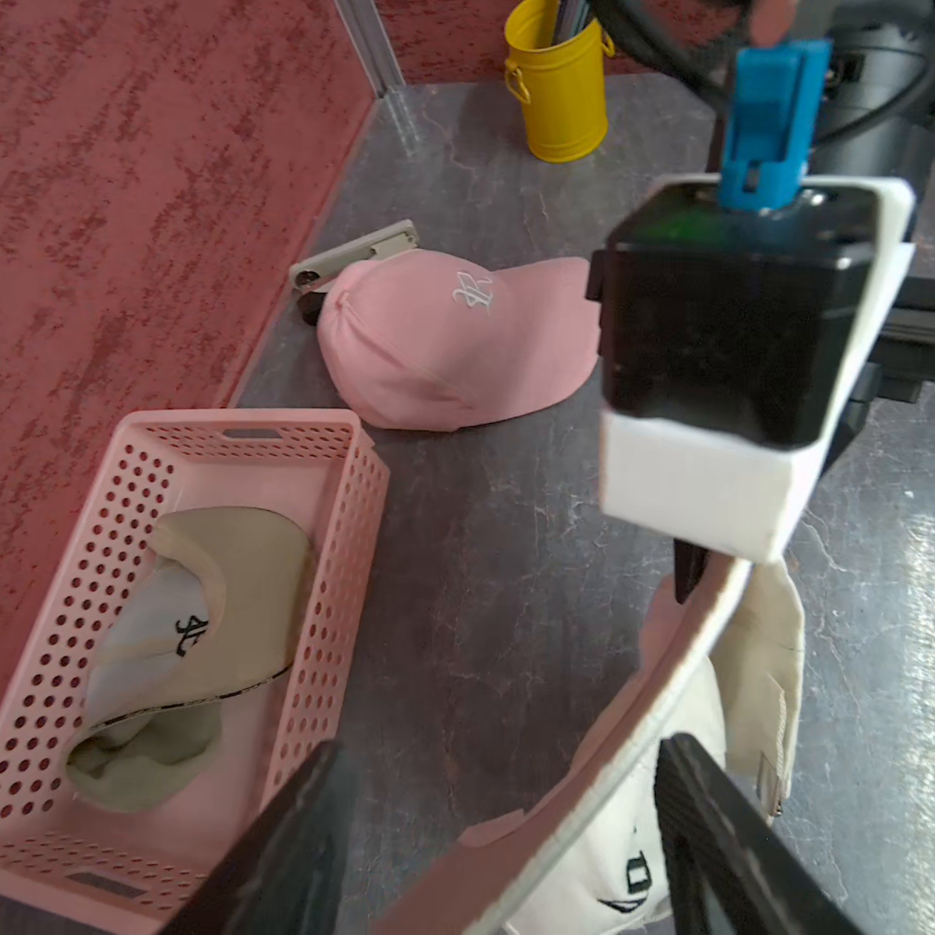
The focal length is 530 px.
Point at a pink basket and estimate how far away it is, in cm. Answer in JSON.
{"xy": [103, 868], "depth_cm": 37.4}
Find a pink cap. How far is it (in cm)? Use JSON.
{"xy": [451, 345], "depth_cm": 44.5}
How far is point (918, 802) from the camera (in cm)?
31.8
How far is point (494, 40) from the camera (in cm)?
68.4
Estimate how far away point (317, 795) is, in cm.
7.9
